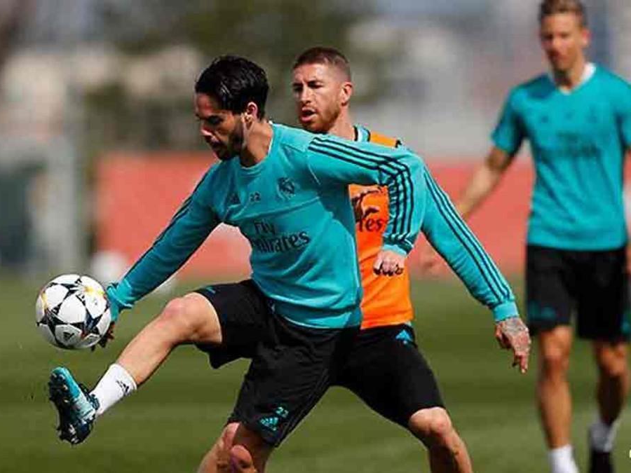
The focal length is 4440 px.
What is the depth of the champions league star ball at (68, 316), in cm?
1690.6
